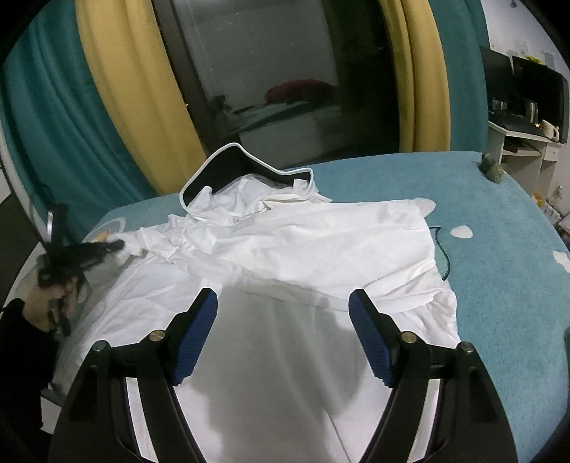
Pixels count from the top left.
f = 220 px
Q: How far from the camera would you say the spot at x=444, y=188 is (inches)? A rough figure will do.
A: It's about 11 inches away.
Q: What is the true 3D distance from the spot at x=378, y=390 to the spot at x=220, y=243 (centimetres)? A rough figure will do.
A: That's roughly 27 centimetres.
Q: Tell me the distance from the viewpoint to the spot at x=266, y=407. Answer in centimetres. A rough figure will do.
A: Approximately 14 centimetres.
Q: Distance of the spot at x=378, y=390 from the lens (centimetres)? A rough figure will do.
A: Close to 12 centimetres.
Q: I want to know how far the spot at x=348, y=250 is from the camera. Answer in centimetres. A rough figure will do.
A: The camera is 23 centimetres from the spot at x=348, y=250.
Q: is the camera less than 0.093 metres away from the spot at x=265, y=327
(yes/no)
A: no
